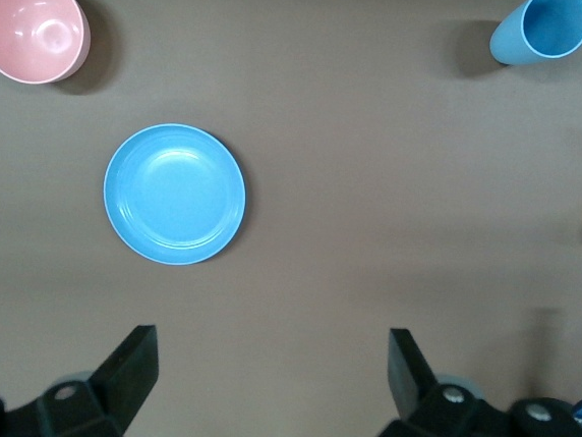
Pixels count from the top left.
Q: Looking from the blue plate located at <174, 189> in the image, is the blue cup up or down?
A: Up
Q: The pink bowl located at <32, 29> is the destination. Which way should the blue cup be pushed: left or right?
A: Left
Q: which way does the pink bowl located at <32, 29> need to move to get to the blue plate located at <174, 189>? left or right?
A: Right
